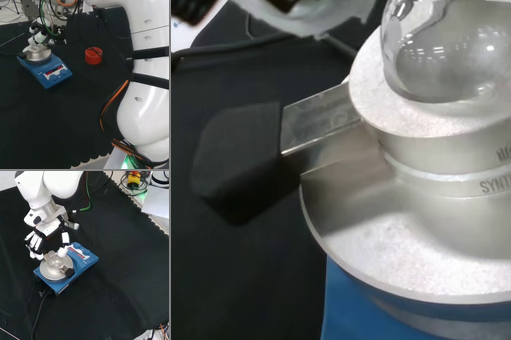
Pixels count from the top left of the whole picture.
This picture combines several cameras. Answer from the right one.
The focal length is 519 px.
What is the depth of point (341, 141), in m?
0.168
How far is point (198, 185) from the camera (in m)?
0.166
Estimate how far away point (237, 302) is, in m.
0.283
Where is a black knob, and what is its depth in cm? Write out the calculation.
Position in the image: (237, 163)
Endpoints: (191, 178), (281, 155)
Size in pixels = √((281 − 191)² + (178 − 155)²) = 93 px
True size ≈ 3.0 cm
Depth = focal length × true size / size in pixels = 519 × 3.0 / 93 = 16.7 cm
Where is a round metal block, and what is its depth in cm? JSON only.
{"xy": [480, 145], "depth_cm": 14.2}
